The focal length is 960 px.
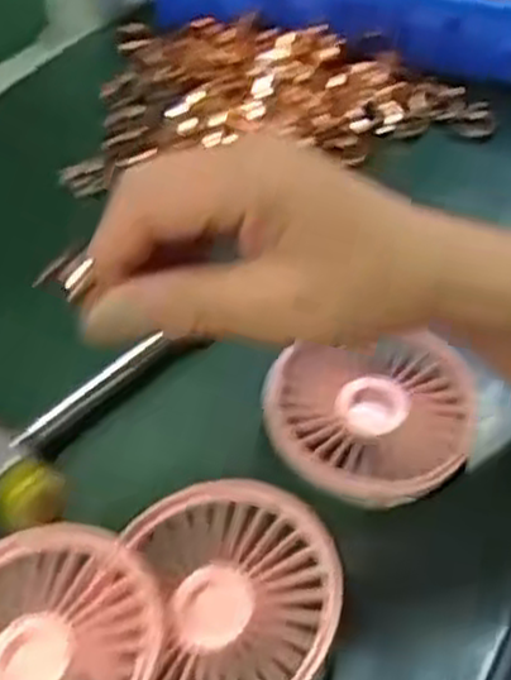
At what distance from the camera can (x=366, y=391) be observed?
0.41 m

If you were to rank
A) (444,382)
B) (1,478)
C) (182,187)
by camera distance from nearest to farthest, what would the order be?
(182,187) → (1,478) → (444,382)

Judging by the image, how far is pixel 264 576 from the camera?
1.131ft

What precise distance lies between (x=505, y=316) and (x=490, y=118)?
289 millimetres

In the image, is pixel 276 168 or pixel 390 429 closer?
pixel 276 168

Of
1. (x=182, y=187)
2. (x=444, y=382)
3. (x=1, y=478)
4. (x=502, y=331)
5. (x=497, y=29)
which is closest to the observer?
(x=182, y=187)

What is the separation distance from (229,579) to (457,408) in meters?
0.12

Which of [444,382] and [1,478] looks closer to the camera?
[1,478]

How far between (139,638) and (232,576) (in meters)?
0.04

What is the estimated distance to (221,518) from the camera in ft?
1.21

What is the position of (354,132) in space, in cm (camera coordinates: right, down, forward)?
(5.7, -12.1, 54.4)

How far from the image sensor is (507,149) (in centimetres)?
55.2

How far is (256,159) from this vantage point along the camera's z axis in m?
0.30

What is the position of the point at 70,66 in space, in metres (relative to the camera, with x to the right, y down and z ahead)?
(-0.114, -0.169, 0.589)

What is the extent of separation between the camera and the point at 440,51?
590mm

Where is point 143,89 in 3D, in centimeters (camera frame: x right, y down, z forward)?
(-6.8, -15.4, 58.3)

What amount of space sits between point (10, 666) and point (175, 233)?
157mm

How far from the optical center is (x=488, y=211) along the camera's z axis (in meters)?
0.54

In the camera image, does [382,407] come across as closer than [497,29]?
Yes

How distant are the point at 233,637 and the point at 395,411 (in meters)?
0.12

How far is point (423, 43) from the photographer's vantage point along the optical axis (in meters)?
0.59

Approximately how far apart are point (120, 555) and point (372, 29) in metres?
0.40

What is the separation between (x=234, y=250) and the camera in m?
0.29
